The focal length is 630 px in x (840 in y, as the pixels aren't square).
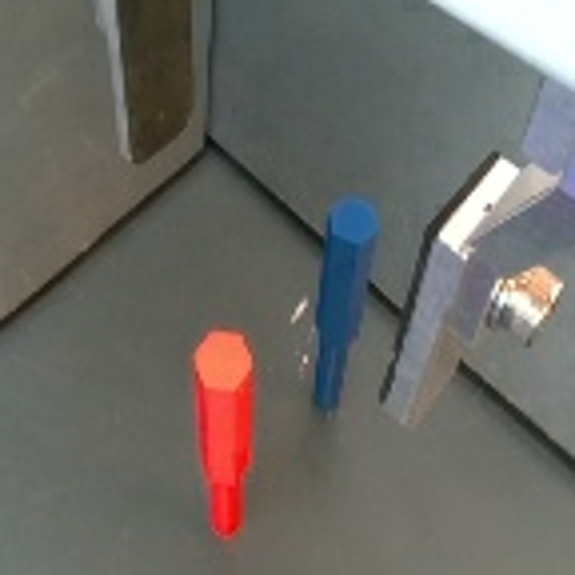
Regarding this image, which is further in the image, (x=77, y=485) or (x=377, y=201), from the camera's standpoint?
(x=377, y=201)

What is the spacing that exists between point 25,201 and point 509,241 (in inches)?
12.75

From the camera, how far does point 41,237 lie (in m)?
0.371

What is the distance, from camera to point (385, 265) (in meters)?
0.384

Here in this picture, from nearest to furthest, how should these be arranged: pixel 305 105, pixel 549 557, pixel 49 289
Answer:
pixel 549 557 → pixel 49 289 → pixel 305 105

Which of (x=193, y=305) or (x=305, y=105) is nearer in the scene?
(x=193, y=305)

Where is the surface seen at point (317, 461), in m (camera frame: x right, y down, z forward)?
(0.016, 0.069, 0.330)

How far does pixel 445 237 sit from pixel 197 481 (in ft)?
0.767

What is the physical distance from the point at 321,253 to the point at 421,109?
8.7 centimetres

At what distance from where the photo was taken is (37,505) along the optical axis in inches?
11.99

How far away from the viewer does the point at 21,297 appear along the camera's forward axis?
0.363m

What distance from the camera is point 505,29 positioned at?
0.075 m

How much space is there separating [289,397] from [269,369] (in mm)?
18

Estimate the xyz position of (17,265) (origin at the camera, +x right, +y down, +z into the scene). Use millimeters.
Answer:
(-160, -10, 362)

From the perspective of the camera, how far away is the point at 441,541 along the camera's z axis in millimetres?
312

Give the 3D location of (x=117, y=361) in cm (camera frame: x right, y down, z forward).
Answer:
(-9.8, 3.2, 35.4)

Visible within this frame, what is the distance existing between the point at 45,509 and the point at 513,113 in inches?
11.57

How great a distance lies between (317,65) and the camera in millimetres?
411

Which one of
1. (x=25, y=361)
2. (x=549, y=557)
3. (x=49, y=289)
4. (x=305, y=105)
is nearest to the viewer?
(x=549, y=557)

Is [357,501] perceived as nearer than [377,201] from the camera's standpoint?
Yes

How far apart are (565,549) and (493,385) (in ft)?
0.238

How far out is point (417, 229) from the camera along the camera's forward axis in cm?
37.6

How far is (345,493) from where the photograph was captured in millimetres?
322
